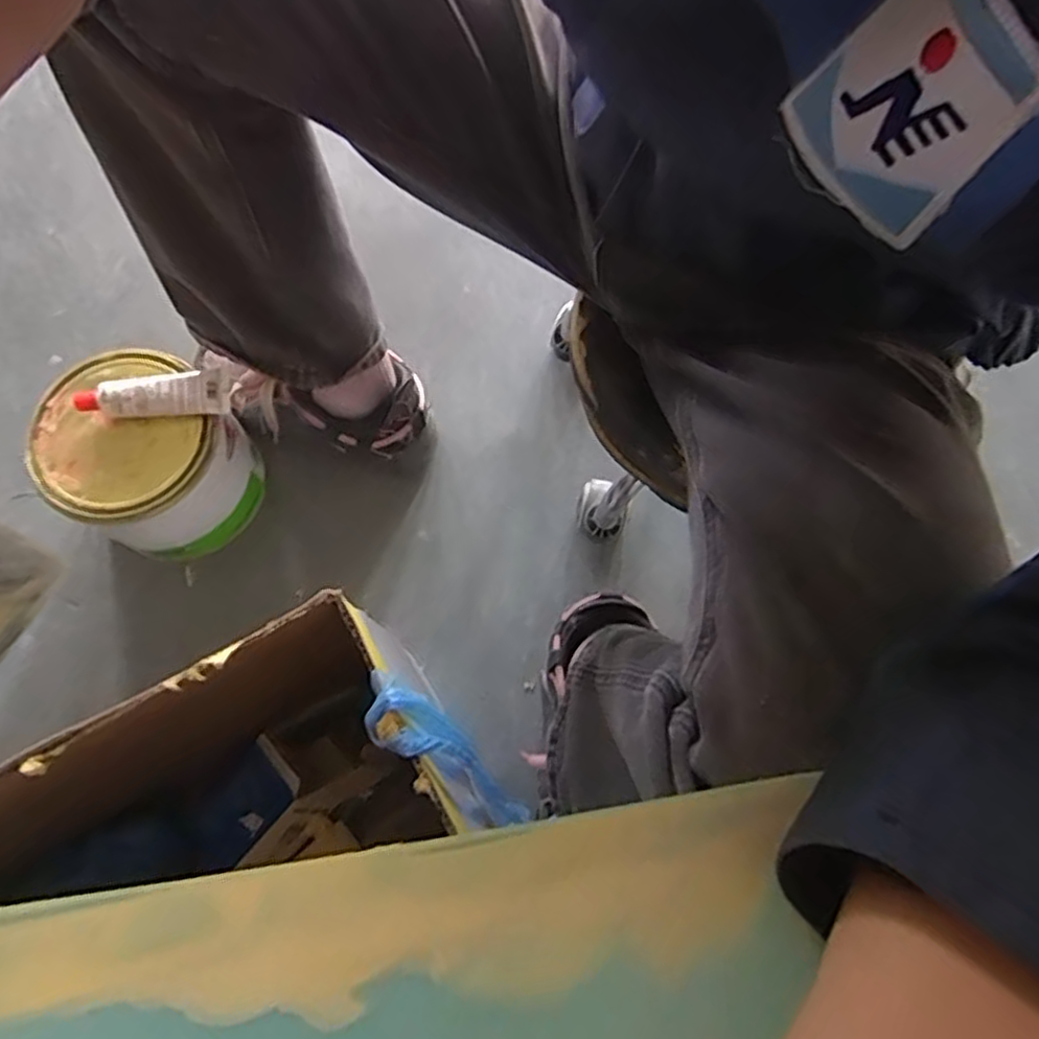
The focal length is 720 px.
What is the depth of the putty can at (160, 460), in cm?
68.2
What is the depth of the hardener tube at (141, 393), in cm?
62.0
